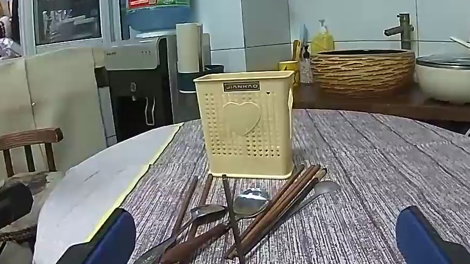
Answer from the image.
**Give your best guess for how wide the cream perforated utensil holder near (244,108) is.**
135 mm.

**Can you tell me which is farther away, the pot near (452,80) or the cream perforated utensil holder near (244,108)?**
The pot.

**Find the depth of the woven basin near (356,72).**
979 mm.

